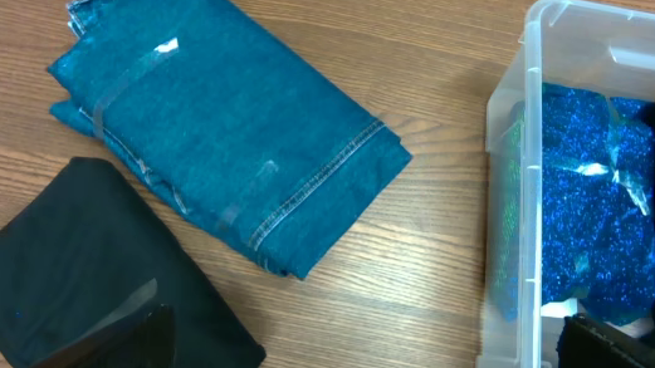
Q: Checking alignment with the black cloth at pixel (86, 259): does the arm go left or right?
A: For the black cloth at pixel (86, 259), it's left.
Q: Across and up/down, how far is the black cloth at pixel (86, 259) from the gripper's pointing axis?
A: It's 0.228 meters to the left and 0.125 meters down in the gripper's frame.
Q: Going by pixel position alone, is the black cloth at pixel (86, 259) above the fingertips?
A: Yes.
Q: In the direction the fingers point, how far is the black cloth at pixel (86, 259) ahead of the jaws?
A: About 0.192 meters.
